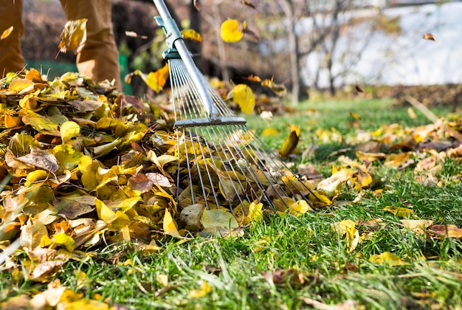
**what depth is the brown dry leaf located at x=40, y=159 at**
107.3 centimetres

